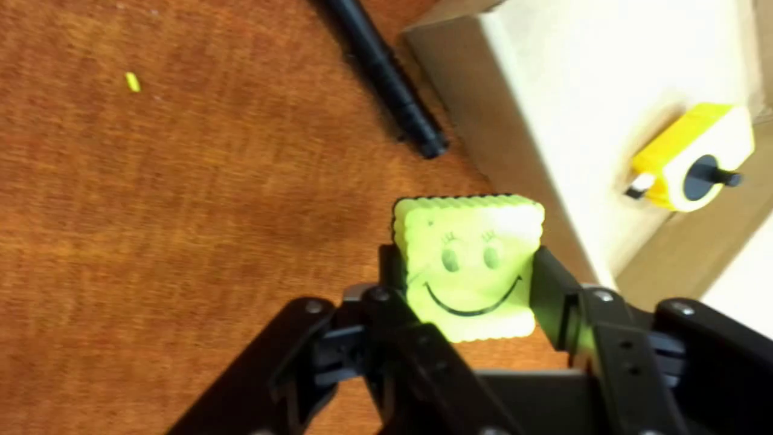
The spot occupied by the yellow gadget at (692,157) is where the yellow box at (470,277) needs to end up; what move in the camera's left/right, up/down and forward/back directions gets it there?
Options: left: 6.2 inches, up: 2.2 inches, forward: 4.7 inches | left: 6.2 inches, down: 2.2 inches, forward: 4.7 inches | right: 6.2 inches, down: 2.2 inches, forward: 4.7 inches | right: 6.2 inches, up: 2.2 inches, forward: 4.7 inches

right: 6.2 inches, up: 2.2 inches, forward: 4.7 inches

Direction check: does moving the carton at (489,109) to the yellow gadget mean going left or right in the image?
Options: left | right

right

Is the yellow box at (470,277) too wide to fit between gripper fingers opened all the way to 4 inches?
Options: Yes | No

No

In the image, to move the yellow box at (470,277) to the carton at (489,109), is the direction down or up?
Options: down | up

up

